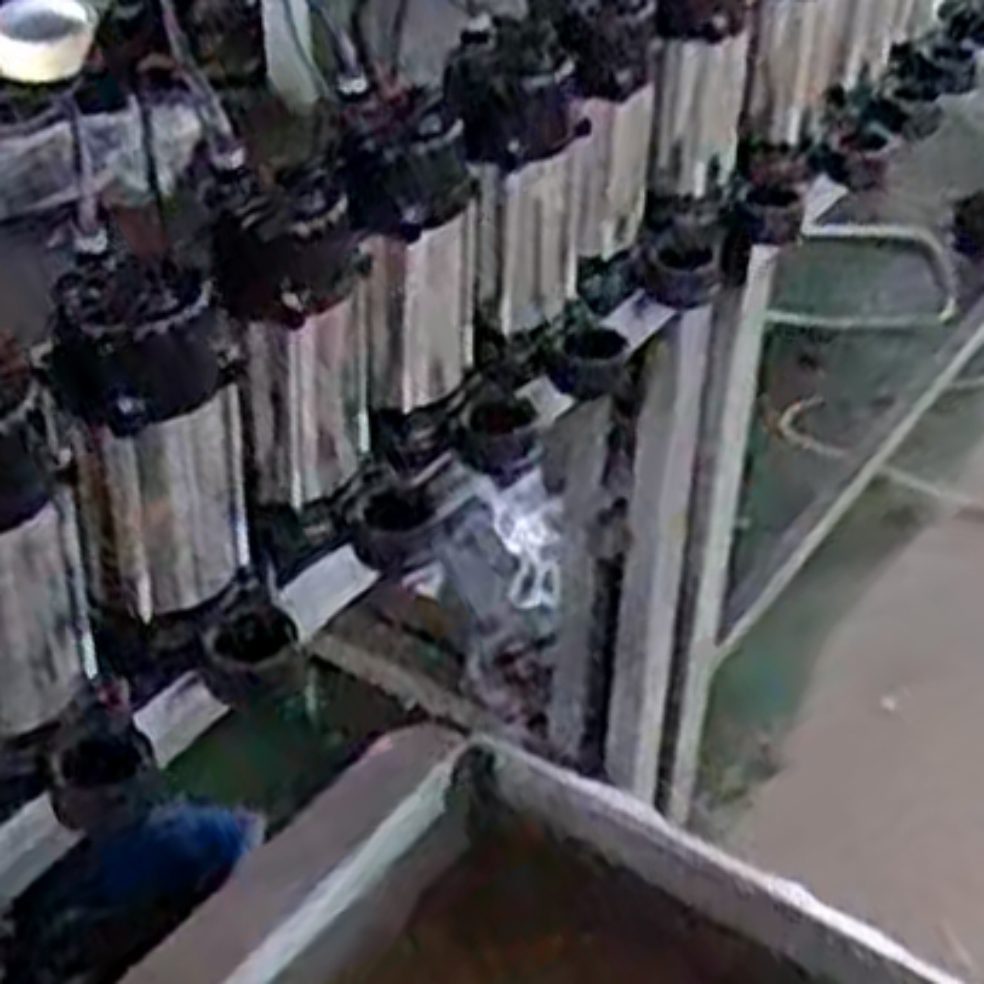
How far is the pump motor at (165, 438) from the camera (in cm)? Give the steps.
Edges: (115, 251), (193, 664)
Actual size ≈ 23.5 cm
Apparent size = √((193 − 115)² + (664 − 251)²) = 420 px
Focal length ≈ 1750 px
Depth = focal length × actual size ÷ apparent size = 1750 × 23.5 ÷ 420 = 97.9 cm
